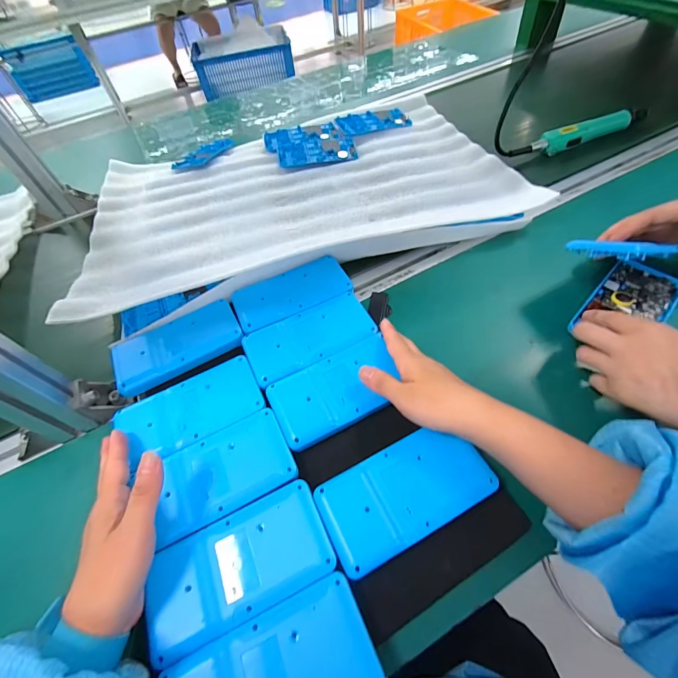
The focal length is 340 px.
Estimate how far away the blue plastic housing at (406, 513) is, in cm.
27.7
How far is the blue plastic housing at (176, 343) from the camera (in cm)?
38.2
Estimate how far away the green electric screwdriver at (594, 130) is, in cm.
58.6
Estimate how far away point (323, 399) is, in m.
0.325
